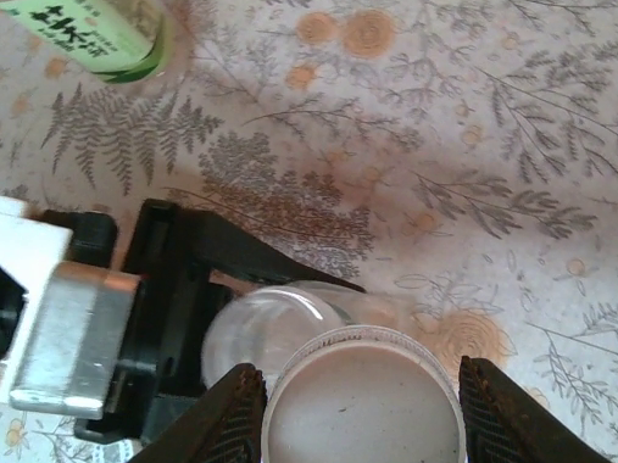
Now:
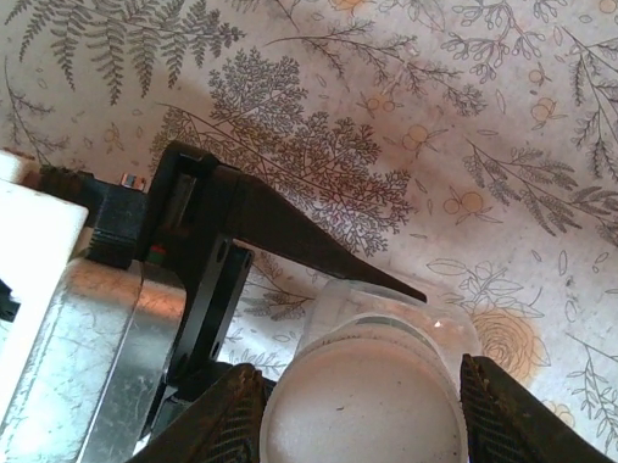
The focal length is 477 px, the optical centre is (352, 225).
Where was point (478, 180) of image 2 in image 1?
[427, 203]
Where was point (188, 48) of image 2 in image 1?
[180, 140]
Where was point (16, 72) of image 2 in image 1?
[50, 183]
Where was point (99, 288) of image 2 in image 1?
moved
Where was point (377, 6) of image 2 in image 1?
[324, 80]
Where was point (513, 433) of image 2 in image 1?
on the gripper
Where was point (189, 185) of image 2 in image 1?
[163, 229]
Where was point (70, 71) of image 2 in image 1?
[91, 175]
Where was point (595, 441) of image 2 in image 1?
[571, 418]
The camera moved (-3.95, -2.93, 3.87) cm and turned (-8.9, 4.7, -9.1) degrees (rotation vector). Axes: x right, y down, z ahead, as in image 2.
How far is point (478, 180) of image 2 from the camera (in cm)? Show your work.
Same point in image 1: (427, 203)
Lens distortion: small
Without the rotation = (427, 203) rotated by (8.9, -4.7, 9.1) degrees = (397, 138)
Disparity in x = 397 - 478 = -81 px
Pixels from centre = 397 - 352 = 45 px
Depth = (focal length × move right - pixels from centre × move ahead) / disparity = (477 × (-3.95) - 45 × 3.87) / (-81) = (-1884.15 - 174.15) / (-81) = -2058.3 / (-81) = 25.4 cm
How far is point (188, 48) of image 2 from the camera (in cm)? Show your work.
Same point in image 1: (180, 140)
Lens distortion: small
Without the rotation = (180, 140) rotated by (8.9, -4.7, 9.1) degrees = (148, 25)
Disparity in x = 148 - 188 = -40 px
Pixels from centre = 148 - 352 = -204 px
Depth = (focal length × move right - pixels from centre × move ahead) / disparity = (477 × (-3.95) - (-204) × 3.87) / (-40) = (-1884.15 - (-789.48)) / (-40) = -1094.67 / (-40) = 27.4 cm
